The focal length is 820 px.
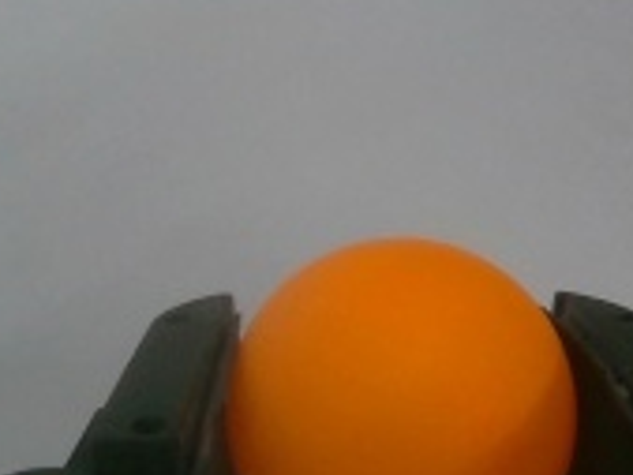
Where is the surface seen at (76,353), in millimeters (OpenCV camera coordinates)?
(-46, 22, 154)

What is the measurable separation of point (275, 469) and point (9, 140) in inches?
4.97

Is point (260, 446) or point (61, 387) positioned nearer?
point (260, 446)

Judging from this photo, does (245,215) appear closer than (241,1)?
Yes

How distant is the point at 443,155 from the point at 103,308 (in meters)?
0.094

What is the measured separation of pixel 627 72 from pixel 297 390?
0.659ft

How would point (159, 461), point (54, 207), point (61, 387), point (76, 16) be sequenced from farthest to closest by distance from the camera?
point (76, 16)
point (54, 207)
point (61, 387)
point (159, 461)

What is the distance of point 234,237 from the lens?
17.8 cm

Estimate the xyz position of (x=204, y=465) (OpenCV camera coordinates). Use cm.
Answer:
(-1.1, 2.2, 7.6)

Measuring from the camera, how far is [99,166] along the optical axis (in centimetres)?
18.1

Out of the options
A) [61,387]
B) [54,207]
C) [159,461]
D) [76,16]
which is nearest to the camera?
[159,461]

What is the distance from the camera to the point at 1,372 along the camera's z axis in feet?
0.488

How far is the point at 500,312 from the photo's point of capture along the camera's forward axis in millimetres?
78

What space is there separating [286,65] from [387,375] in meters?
0.153

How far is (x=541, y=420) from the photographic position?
0.078 metres

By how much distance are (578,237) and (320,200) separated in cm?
6.5

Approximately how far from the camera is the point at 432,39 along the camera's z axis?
0.762 feet

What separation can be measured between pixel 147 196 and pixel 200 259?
2.0 cm

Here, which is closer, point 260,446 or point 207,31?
point 260,446

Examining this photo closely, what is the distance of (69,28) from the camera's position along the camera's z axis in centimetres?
20.3

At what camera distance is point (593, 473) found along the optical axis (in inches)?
3.19

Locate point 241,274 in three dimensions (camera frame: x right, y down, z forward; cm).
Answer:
(-1.6, 0.8, 17.3)

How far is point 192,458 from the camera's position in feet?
0.237
